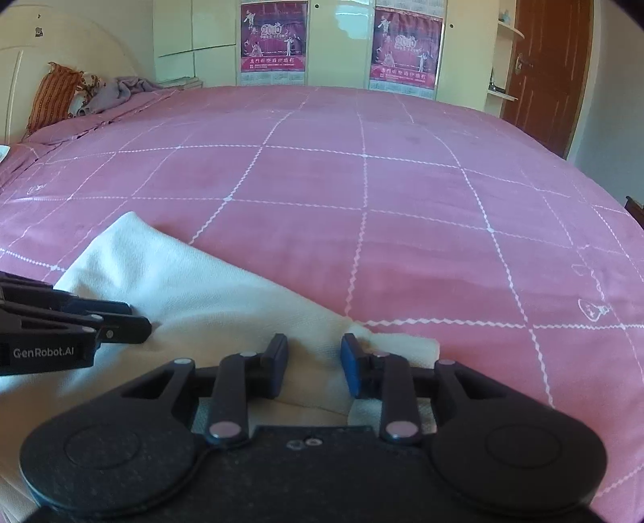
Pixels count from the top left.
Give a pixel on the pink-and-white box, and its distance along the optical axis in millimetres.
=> no pink-and-white box in this image
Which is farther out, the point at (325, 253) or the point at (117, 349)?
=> the point at (325, 253)
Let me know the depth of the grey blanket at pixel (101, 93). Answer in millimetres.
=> about 852mm
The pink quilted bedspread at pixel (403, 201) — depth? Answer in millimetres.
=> about 329mm
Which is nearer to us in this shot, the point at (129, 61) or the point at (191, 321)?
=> the point at (191, 321)
